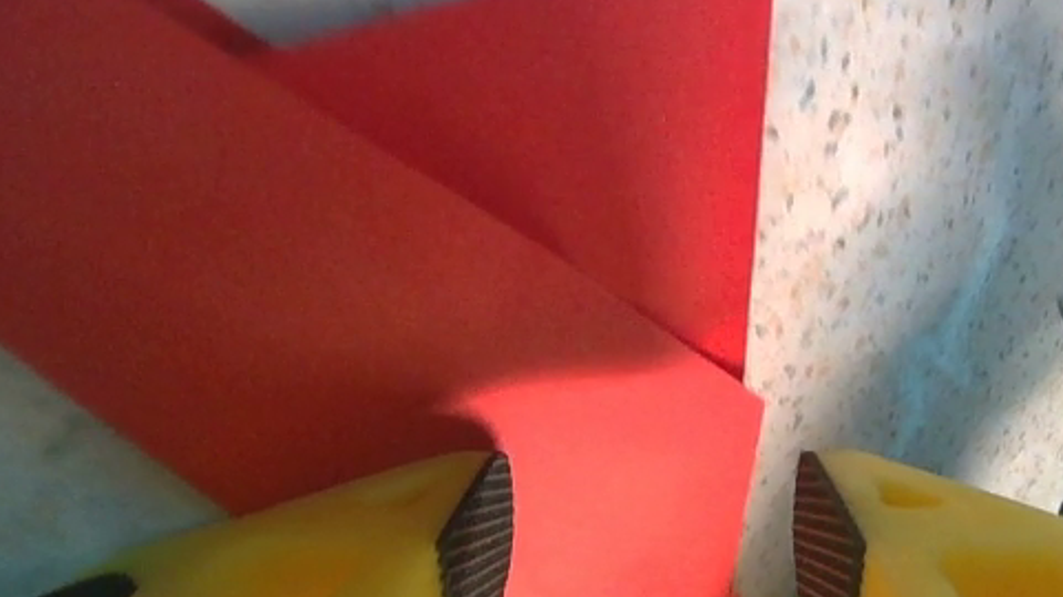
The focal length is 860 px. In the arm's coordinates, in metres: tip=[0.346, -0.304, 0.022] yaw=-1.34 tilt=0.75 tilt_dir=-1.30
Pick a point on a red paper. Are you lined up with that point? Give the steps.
Red paper: pixel (261, 295)
Going straight down, the gripper lands at: (590, 441)
Error right in the image ~ -0.031 m
Error up in the image ~ 0.034 m
Image right, in the arm's axes = (cos(yaw), sin(yaw)) = (cos(-1.34), sin(-1.34)) = (0.229, -0.973)
Image up, in the arm's axes = (-sin(yaw), cos(yaw)) = (0.973, 0.229)
Move = error right * image right + error up * image up = -0.031 * (0.229, -0.973) + 0.034 * (0.973, 0.229) = (0.026, 0.038) m
Target = tip + move = (0.346, -0.304) + (0.026, 0.038) = (0.372, -0.266) m
Length of the move = sqrt(0.026**2 + 0.038**2) = 0.046 m
Lined up (within 0.02 m)? 0.046 >= 0.02, so no
